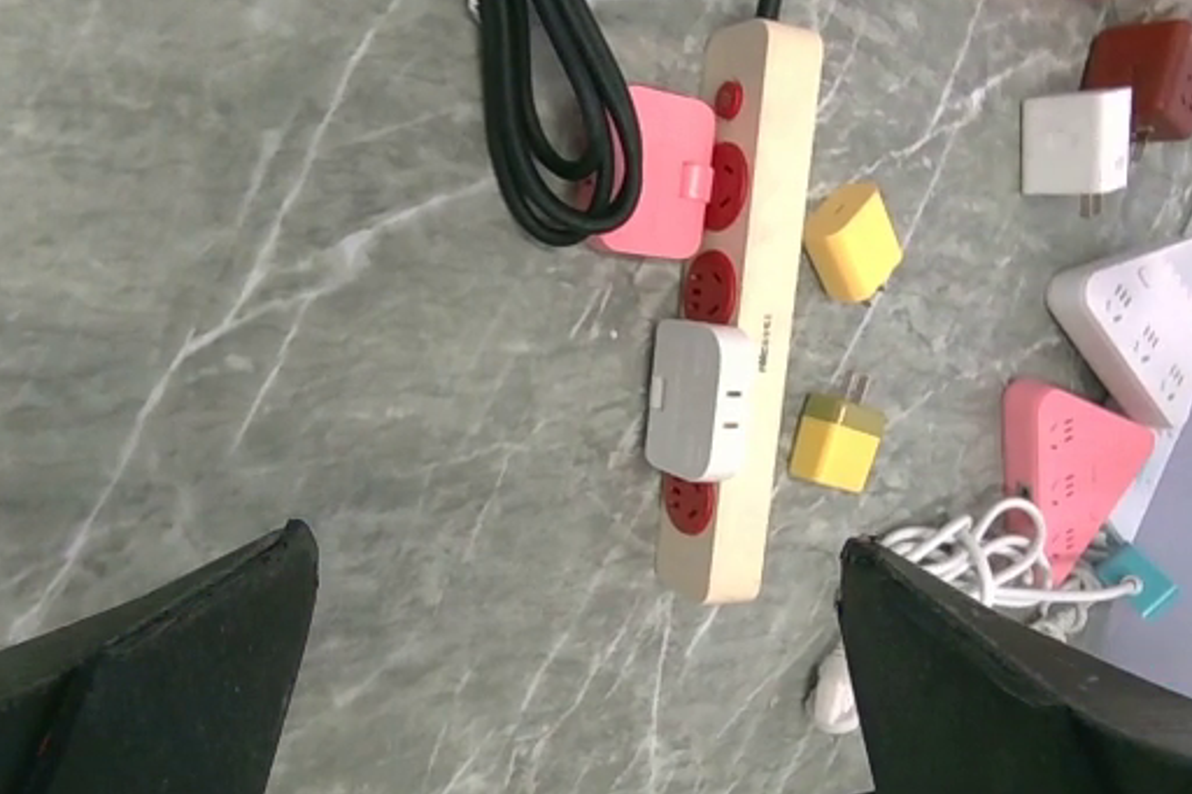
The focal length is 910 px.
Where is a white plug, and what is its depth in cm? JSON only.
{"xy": [704, 364], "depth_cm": 36.6}
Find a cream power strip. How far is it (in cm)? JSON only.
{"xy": [762, 61], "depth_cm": 36.3}
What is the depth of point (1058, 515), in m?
0.61
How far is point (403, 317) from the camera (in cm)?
33.8
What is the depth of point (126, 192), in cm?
27.6
